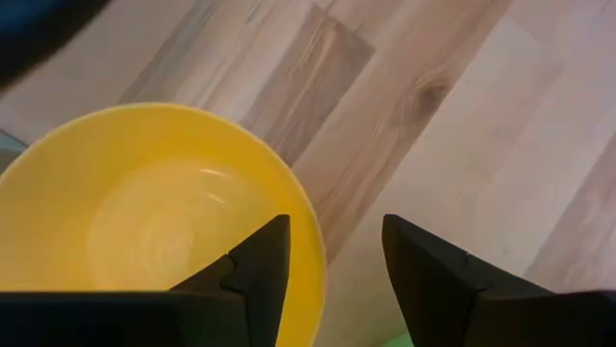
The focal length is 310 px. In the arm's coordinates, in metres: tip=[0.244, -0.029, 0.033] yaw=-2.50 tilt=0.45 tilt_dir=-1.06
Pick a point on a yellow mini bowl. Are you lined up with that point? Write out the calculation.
Yellow mini bowl: pixel (158, 226)
Where the gripper would land: (325, 224)
Offset right in the image ≈ -0.078 m
Offset up in the image ≈ -0.001 m
Image right, in the arm's axes = (cos(yaw), sin(yaw)) = (cos(-2.50), sin(-2.50)) = (-0.801, -0.598)
Image up, in the arm's axes = (-sin(yaw), cos(yaw)) = (0.598, -0.801)
Move = offset right × image right + offset up × image up = -0.078 × (-0.801, -0.598) + (-0.001) × (0.598, -0.801) = (0.062, 0.047) m
New position = tip + move = (0.244, -0.029) + (0.062, 0.047) = (0.306, 0.018) m
Length of the move = √(0.062² + 0.047²) = 0.078 m
Lined up (within 0.02 m)? 0.078 ≥ 0.02, so no
